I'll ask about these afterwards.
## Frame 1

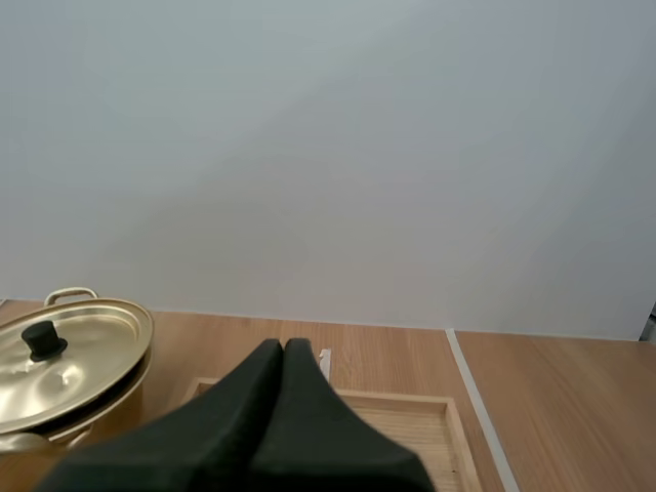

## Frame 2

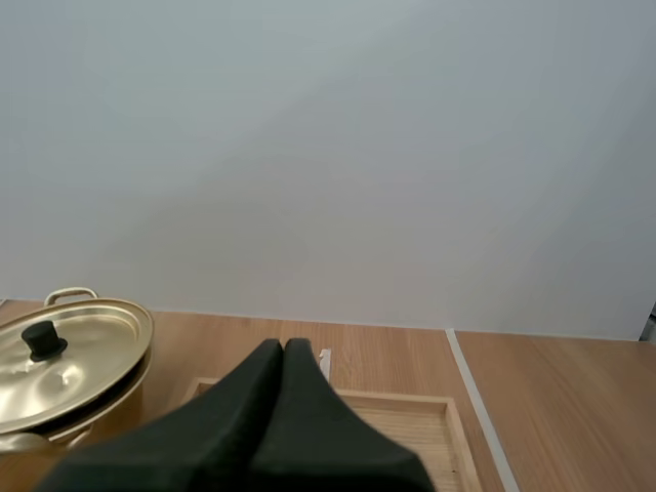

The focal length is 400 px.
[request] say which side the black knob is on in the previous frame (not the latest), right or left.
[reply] left
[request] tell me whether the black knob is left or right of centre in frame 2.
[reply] left
